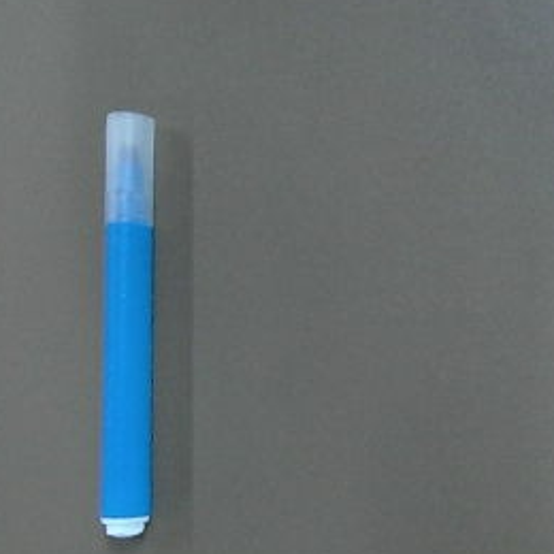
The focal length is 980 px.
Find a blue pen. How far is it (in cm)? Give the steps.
Location: (128, 233)
Opposite edges: (125, 535), (131, 114)
Size in pixels = √((131 - 125)² + (535 - 114)²) = 421 px
Actual size ≈ 13.4 cm
Depth = focal length × actual size / size in pixels = 980 × 13.4 / 421 = 31.2 cm
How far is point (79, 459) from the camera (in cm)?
32.2
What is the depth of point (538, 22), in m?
0.31
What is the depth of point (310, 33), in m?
0.32
